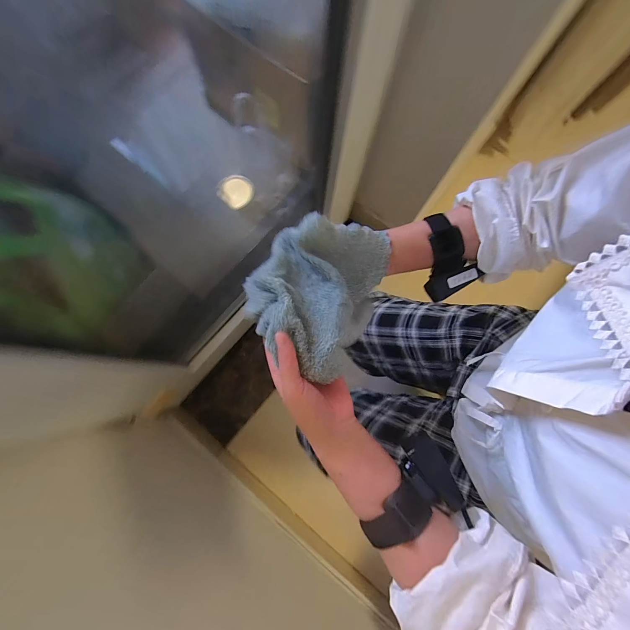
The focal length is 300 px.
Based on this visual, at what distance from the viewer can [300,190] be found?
920mm

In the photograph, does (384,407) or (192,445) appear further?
(192,445)

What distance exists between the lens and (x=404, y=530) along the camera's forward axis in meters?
0.244

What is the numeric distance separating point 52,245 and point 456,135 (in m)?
0.869

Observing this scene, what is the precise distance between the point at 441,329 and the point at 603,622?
37.5 cm

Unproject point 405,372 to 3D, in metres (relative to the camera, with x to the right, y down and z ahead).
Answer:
(0.167, 0.106, 0.544)

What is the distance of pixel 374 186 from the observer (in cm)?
80.9

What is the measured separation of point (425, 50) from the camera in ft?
1.597

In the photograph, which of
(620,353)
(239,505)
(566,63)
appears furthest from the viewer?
(566,63)

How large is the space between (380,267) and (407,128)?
0.522 metres

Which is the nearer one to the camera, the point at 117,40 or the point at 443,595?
the point at 443,595

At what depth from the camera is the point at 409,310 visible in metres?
0.529

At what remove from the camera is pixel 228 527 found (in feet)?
1.774

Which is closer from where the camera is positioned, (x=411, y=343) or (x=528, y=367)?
(x=528, y=367)

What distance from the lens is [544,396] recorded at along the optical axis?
0.671 feet

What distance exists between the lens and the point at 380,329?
536mm

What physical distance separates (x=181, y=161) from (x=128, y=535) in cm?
131.1

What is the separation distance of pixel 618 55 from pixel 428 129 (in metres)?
0.494

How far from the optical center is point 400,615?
225mm

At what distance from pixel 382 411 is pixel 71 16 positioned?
1.277m

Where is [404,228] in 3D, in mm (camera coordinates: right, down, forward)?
(111, -108, 366)

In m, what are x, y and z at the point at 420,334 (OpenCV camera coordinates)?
(0.180, 0.034, 0.504)

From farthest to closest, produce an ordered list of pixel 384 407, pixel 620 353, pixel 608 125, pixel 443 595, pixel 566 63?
pixel 608 125
pixel 566 63
pixel 384 407
pixel 443 595
pixel 620 353
